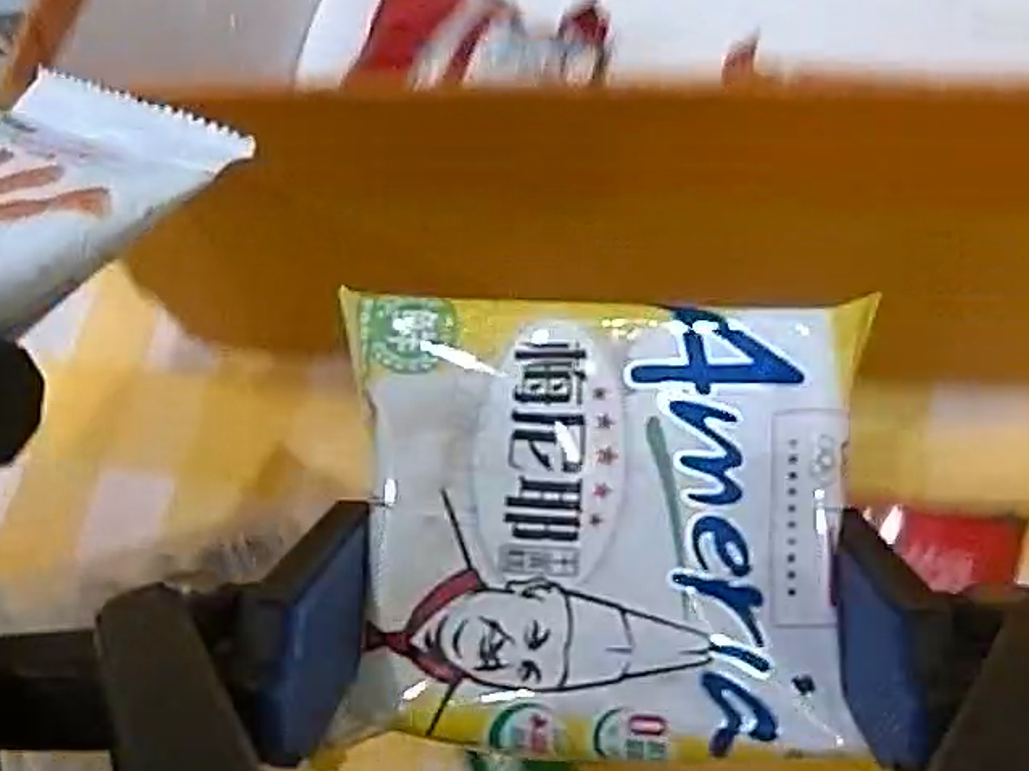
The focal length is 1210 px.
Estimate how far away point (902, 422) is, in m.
0.287
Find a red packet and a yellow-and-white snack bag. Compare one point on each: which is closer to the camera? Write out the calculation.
Red packet: at (958, 551), depth ≈ 25.5 cm
Yellow-and-white snack bag: at (620, 535), depth ≈ 13.0 cm
Compare the depths: 13.0 < 25.5
Answer: yellow-and-white snack bag
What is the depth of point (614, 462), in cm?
13.4
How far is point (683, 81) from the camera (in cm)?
21.0
